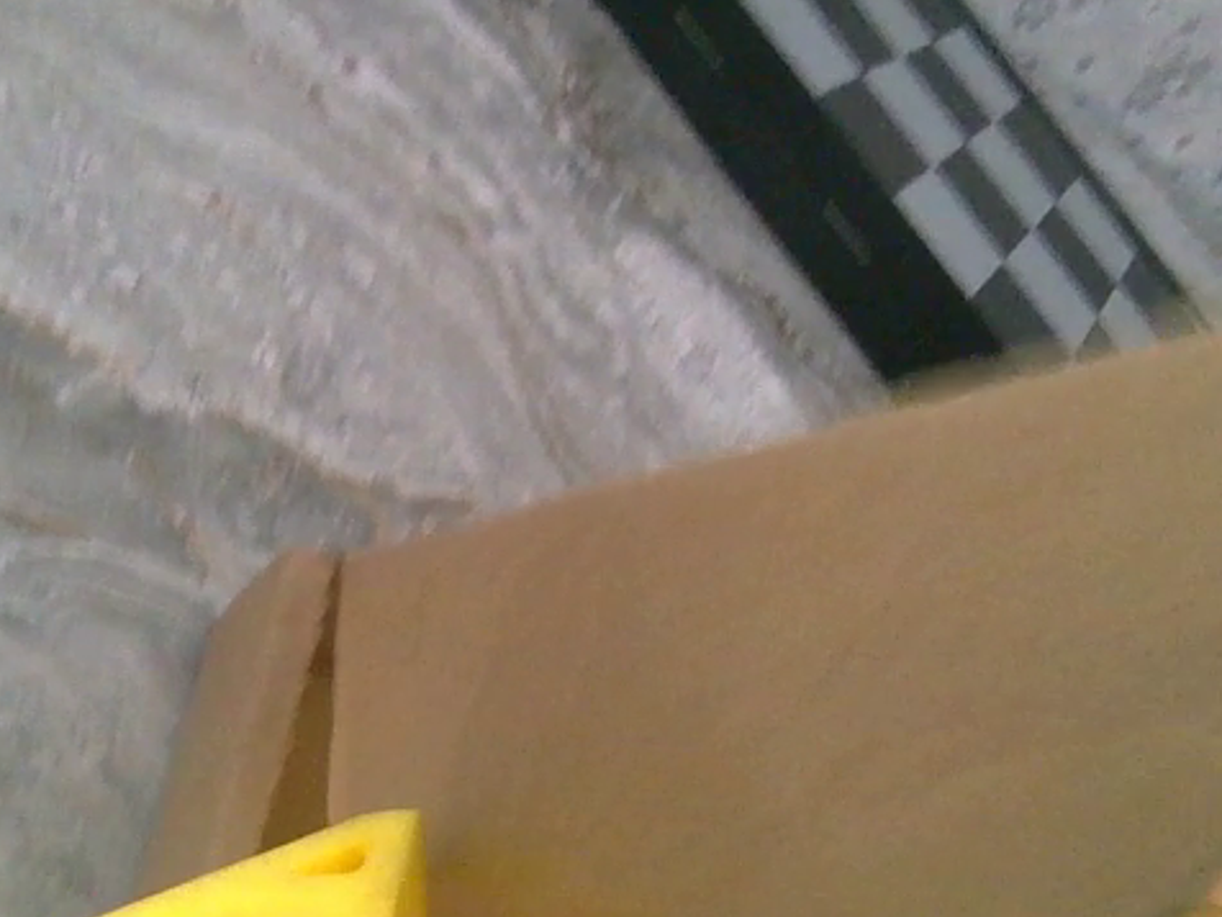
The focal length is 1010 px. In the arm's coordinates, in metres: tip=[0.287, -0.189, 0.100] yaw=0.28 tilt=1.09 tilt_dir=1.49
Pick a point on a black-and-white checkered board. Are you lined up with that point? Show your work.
Black-and-white checkered board: at (961, 145)
Spot straight below the gripper: (494, 866)
Error right in the image: about 0.226 m
Error up in the image: about 0.275 m
Image right, in the arm's axes = (cos(yaw), sin(yaw)) = (cos(0.28), sin(0.28)) = (0.961, 0.276)
Image up, in the arm's axes = (-sin(yaw), cos(yaw)) = (-0.276, 0.961)
Move = error right * image right + error up * image up = 0.226 * (0.961, 0.276) + 0.275 * (-0.276, 0.961) = (0.141, 0.327) m
Target = tip + move = (0.287, -0.189) + (0.141, 0.327) = (0.428, 0.138) m
Length of the move = sqrt(0.141^2 + 0.327^2) = 0.356 m
Lined up (within 0.02 m)? 0.356 >= 0.02, so no
